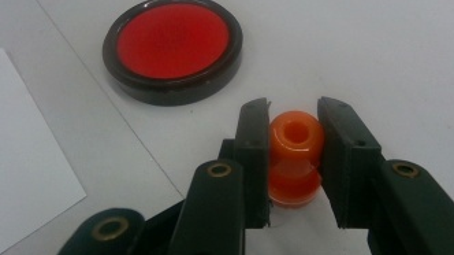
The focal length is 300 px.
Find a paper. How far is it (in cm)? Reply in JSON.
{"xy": [29, 185], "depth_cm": 11.7}
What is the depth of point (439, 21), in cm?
18.5
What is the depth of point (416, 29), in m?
0.18
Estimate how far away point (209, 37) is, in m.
0.15
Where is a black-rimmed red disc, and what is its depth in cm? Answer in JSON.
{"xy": [172, 45], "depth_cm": 14.8}
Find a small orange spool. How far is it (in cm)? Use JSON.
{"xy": [297, 133], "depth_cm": 9.5}
